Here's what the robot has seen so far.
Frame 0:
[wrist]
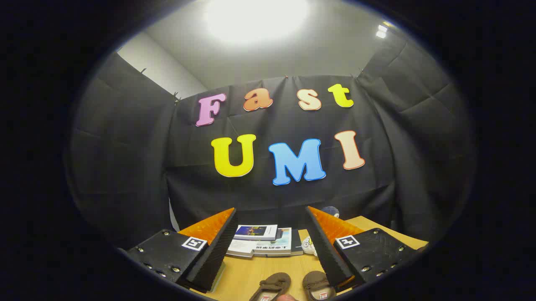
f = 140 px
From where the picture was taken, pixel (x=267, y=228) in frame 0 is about 24.7 in away.
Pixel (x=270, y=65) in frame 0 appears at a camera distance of 80.0 in.
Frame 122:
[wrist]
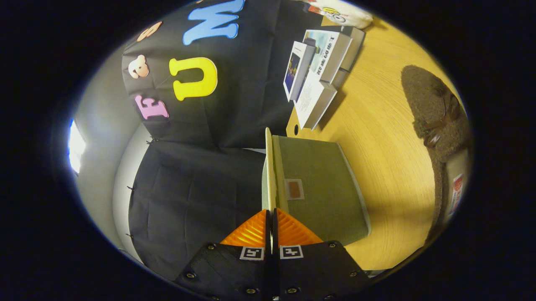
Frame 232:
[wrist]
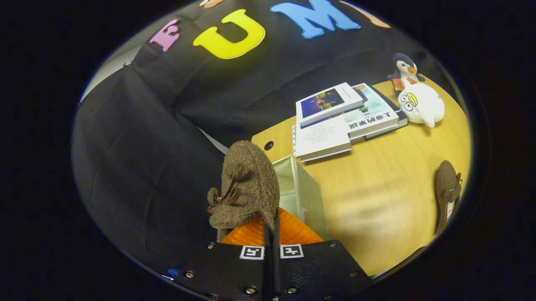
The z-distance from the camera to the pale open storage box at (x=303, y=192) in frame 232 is 8.8 in.
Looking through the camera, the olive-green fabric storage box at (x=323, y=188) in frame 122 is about 8.4 in away.
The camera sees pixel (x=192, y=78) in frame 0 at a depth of 77.9 in.
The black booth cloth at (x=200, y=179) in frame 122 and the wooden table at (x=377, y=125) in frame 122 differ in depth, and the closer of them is the wooden table.
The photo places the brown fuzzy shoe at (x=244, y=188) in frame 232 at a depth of 4.9 in.
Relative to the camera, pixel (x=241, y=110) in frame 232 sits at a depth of 28.2 in.
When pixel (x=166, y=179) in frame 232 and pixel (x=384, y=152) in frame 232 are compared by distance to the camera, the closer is pixel (x=384, y=152) in frame 232.
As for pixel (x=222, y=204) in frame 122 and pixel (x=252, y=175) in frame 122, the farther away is pixel (x=252, y=175) in frame 122.
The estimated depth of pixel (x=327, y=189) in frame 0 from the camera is 32.3 in.
